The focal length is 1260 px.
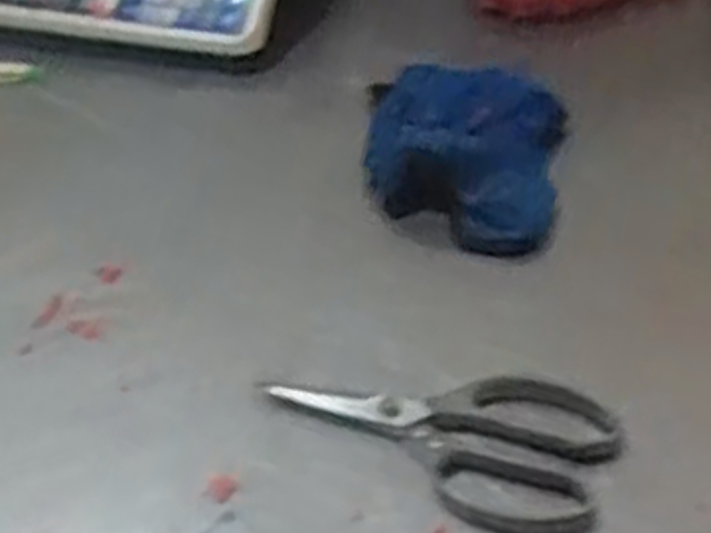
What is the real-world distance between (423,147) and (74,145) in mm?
267

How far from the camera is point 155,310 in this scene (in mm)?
780

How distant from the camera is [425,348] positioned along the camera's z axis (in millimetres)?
761

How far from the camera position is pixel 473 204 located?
845 mm

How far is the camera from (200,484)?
67.4cm

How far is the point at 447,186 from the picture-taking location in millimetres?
844

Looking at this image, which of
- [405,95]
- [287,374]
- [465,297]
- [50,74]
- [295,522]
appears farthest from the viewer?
[50,74]

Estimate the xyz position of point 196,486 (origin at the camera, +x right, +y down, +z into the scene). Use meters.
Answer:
(-0.084, 0.116, 0.675)

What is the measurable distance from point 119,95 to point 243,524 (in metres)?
0.438

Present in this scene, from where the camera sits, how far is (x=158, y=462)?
686 mm

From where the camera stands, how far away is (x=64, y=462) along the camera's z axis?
691mm

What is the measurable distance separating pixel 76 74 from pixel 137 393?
37.0 centimetres

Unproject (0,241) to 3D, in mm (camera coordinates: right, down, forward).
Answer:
(-229, -16, 825)

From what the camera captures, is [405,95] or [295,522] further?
[405,95]

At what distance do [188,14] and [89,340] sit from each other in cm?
35.6

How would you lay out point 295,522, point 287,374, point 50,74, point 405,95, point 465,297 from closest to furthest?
point 295,522 → point 287,374 → point 465,297 → point 405,95 → point 50,74

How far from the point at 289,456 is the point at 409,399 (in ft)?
0.243

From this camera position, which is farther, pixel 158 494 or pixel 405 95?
pixel 405 95

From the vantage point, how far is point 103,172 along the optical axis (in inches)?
36.12

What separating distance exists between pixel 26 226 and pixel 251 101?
233 millimetres

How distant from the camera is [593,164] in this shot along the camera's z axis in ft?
2.913

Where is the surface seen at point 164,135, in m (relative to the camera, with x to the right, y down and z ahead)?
(-0.144, -0.099, 0.956)

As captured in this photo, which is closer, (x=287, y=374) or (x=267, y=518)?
(x=267, y=518)
